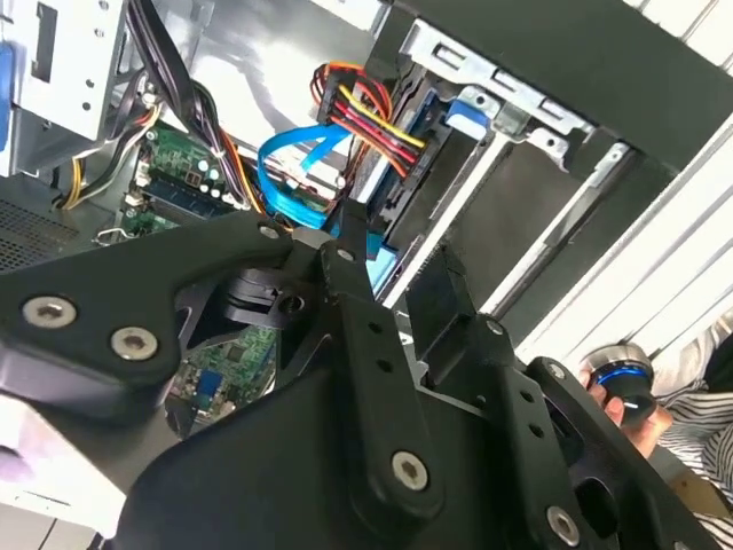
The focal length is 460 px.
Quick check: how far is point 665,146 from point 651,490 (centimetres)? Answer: About 14.1 centimetres.
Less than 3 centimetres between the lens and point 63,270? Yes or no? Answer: No.
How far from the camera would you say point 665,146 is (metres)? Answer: About 0.173 metres.
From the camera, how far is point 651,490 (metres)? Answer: About 0.085 metres.
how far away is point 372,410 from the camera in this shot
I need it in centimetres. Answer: About 6.9 centimetres.
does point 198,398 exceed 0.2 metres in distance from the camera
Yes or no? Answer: Yes.
